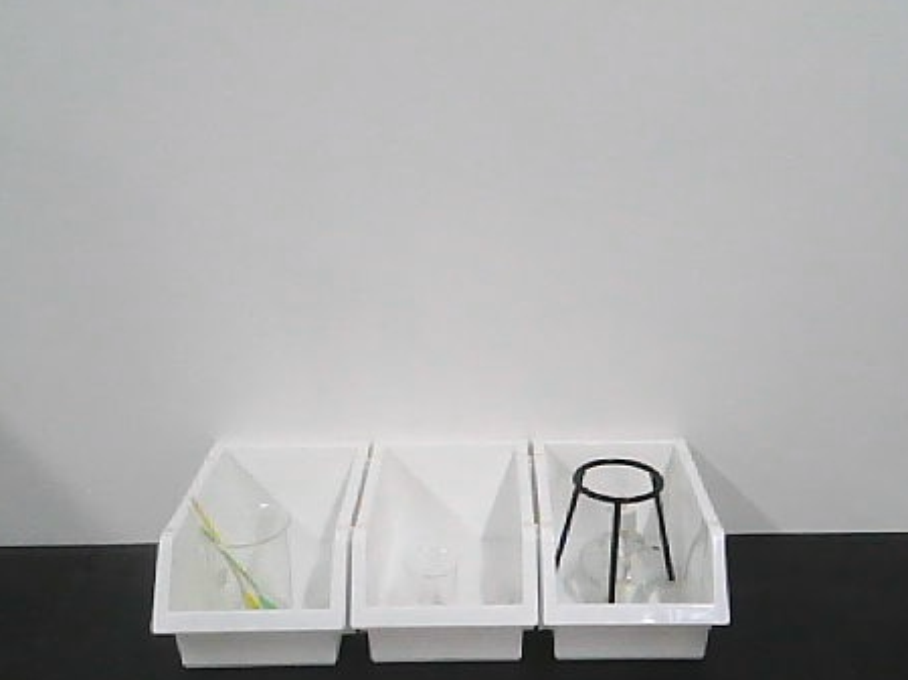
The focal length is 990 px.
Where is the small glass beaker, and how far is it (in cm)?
(429, 571), 95.7 cm
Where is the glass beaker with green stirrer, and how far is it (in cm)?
(255, 541), 100.4 cm
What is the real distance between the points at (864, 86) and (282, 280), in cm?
55.2
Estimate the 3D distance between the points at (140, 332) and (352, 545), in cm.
32.0
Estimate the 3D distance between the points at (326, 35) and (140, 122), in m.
0.182
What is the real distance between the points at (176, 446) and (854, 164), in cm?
70.1
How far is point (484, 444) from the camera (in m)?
0.998
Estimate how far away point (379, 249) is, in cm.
92.2
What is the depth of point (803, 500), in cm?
103.8
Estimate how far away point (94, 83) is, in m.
0.858
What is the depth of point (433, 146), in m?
0.881
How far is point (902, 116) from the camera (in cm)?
89.1
